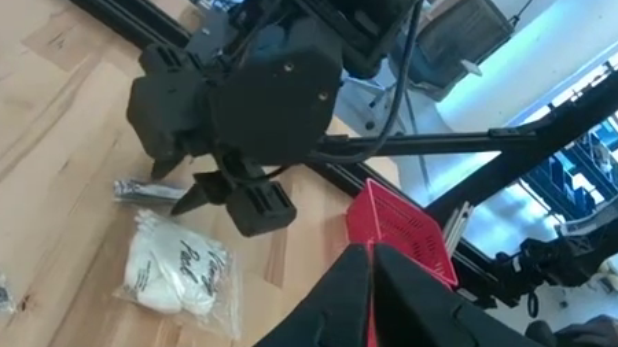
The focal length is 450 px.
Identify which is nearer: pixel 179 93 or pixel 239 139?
pixel 239 139

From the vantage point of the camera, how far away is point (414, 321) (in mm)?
68

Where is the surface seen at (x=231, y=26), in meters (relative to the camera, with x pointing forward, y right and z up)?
(0.530, -0.090, 0.172)

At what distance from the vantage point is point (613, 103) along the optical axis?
0.528m

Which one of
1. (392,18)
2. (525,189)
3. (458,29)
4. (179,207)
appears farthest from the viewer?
(525,189)

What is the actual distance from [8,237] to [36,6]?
0.859 feet

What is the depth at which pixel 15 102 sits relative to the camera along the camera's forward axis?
366 mm

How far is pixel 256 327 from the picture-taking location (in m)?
0.388

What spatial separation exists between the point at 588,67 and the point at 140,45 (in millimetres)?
4086

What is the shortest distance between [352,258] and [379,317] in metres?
0.013

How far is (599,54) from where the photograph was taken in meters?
3.587

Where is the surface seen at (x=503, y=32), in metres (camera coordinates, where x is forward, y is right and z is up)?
(3.308, 1.476, 1.074)

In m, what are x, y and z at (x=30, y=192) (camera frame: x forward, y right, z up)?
(0.328, -0.199, -0.014)

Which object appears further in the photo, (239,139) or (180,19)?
(180,19)

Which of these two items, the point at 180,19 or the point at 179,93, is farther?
the point at 180,19

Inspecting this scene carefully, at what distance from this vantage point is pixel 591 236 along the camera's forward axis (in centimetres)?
67.5

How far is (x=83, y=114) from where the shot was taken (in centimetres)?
40.4

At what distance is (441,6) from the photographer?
3.412 metres

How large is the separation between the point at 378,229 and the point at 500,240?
3249 mm

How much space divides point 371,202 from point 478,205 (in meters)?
0.193

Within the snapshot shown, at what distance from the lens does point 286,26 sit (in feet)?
0.848

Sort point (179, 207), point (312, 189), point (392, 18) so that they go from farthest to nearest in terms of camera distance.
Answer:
point (312, 189) > point (179, 207) > point (392, 18)

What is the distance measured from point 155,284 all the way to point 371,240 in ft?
0.854
